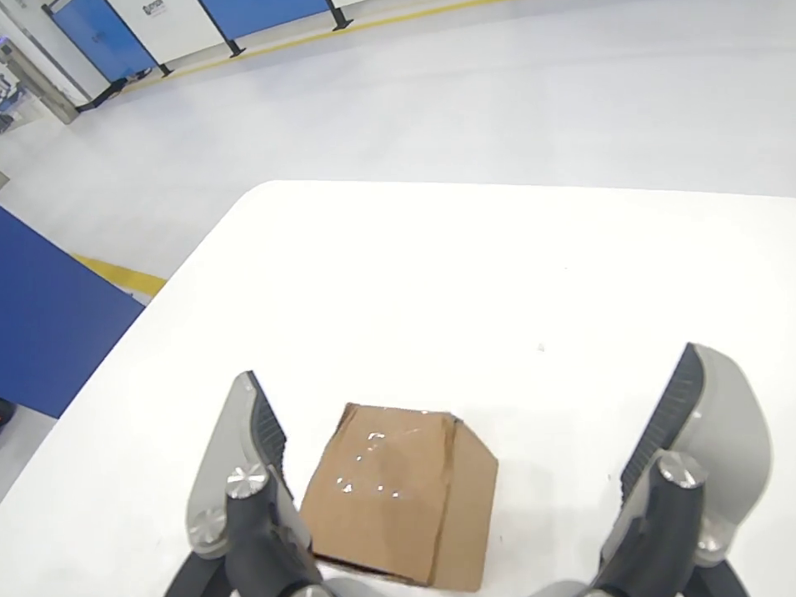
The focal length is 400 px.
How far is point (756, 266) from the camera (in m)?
0.29
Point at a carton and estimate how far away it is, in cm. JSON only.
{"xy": [395, 502], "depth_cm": 19.0}
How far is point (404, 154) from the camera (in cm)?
184.6
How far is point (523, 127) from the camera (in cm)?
166.7
